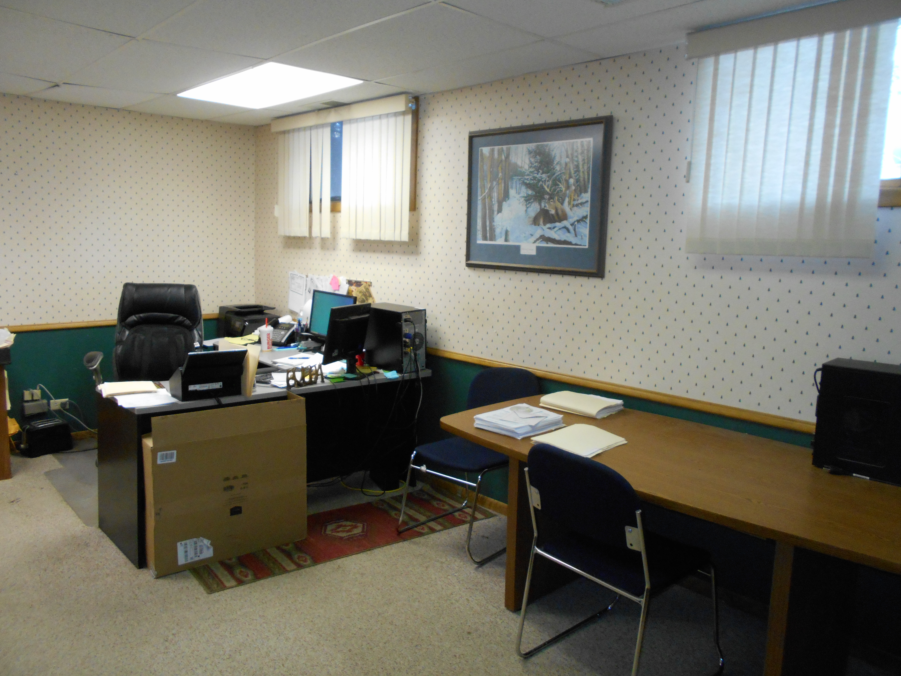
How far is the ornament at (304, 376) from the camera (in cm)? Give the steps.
Opposite edges: (285, 378), (322, 373)
True span parallel to the image plane ~ 18.5 cm
Span in the image = sqrt((322 - 285)**2 + (378 - 373)**2) = 37 px
Focal length ~ 680 px
Distance = focal length * true span / span in the image = 680 * 18.5 / 37 = 340.0 cm
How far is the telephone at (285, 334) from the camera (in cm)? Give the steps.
Opposite edges: (271, 334), (293, 334)
True span parallel to the image plane ~ 15.4 cm
Span in the image = 293 - 271 = 22 px
Distance = focal length * true span / span in the image = 680 * 15.4 / 22 = 476.0 cm
